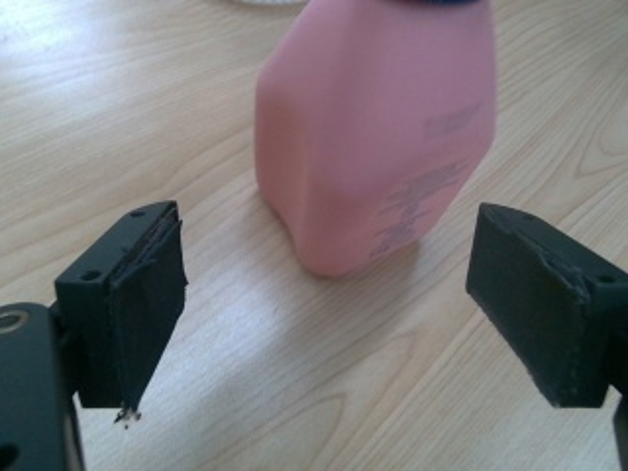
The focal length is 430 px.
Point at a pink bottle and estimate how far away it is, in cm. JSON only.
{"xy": [373, 138], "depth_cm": 11.7}
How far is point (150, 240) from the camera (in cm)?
8.9
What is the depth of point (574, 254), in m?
0.079
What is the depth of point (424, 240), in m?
0.198
